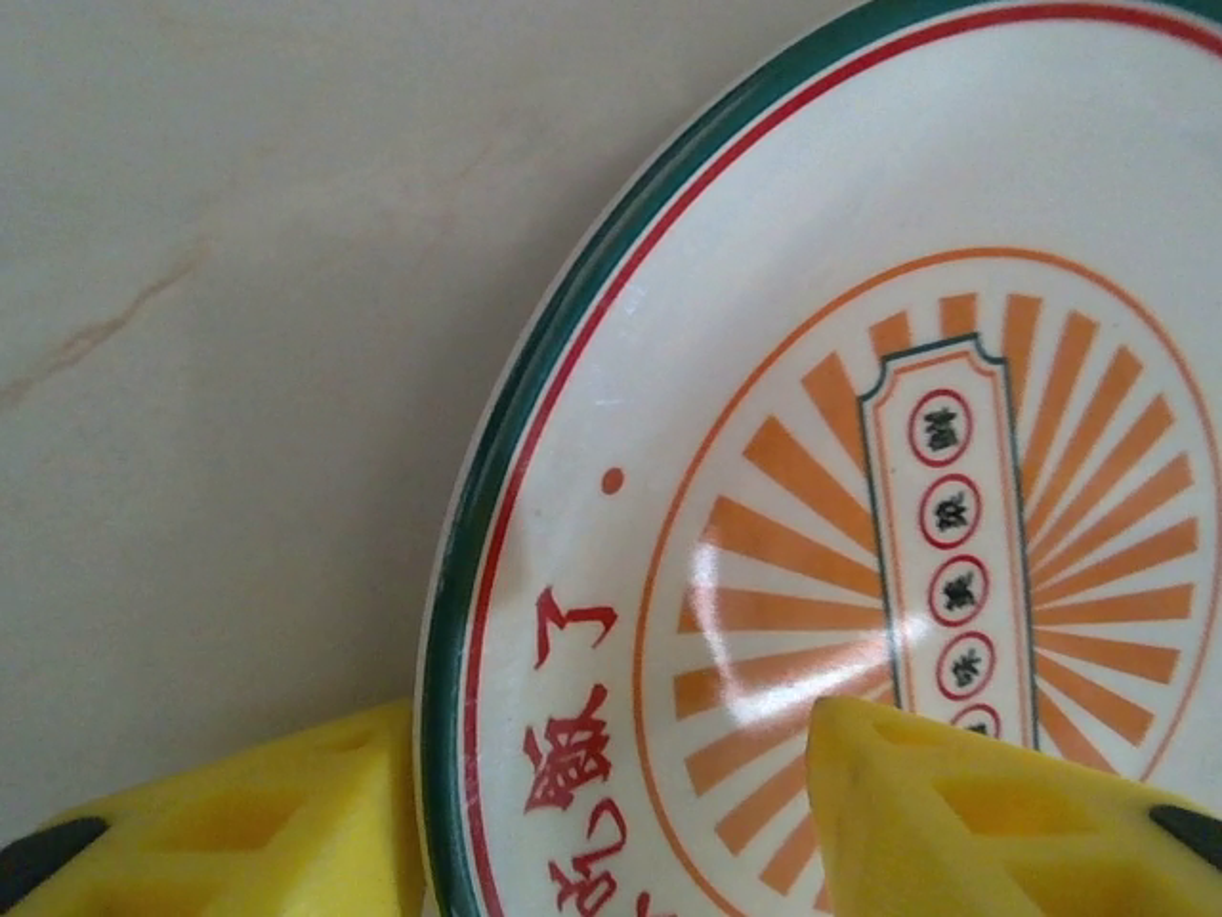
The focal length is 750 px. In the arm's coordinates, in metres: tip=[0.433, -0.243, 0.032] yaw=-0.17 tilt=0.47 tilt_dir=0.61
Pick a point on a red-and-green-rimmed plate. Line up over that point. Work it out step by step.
Red-and-green-rimmed plate: pixel (854, 415)
Spot straight below the gripper: (619, 729)
Offset right in the picture ≈ 0.037 m
Offset up in the picture ≈ 0.038 m
Picture right, in the arm's axes = (cos(yaw), sin(yaw)) = (cos(-0.17), sin(-0.17)) = (0.986, -0.169)
Picture up, in the arm's axes = (-sin(yaw), cos(yaw)) = (0.169, 0.986)
Move = offset right · picture right + offset up · picture up = 0.037 · (0.986, -0.169) + 0.038 · (0.169, 0.986) = (0.043, 0.031) m
Goal = tip + move = (0.433, -0.243) + (0.043, 0.031) = (0.476, -0.212) m
Distance to move = √(0.043² + 0.031²) = 0.053 m
Lined up to begin with (within 0.02 m)? 0.053 ≥ 0.02, so no
